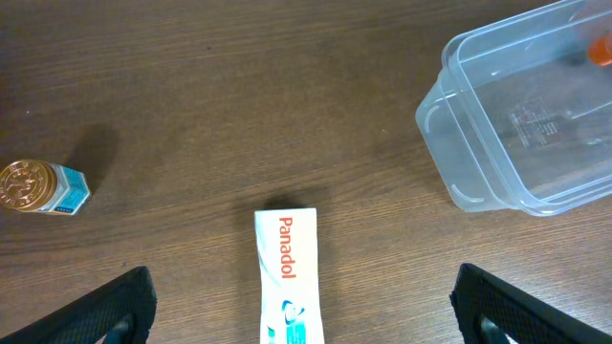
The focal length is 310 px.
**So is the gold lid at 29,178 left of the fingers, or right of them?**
left

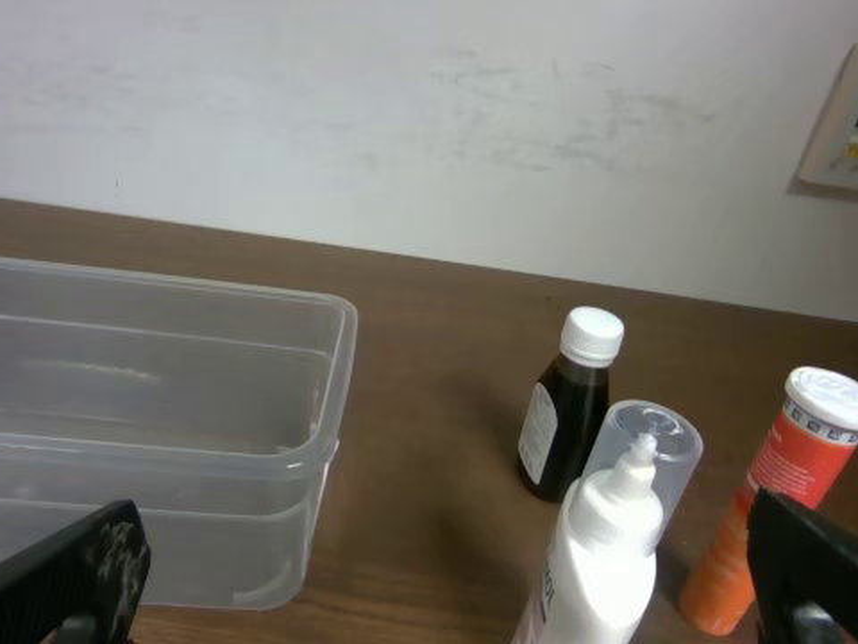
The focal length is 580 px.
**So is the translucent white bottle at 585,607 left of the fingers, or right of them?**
right

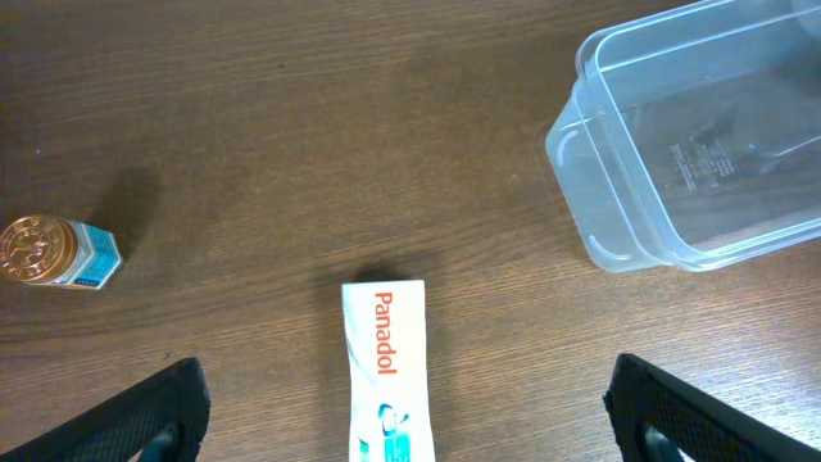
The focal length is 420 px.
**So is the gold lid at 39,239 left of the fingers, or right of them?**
left

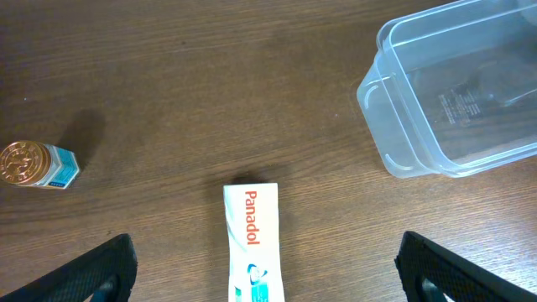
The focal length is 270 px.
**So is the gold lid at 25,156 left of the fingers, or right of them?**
left

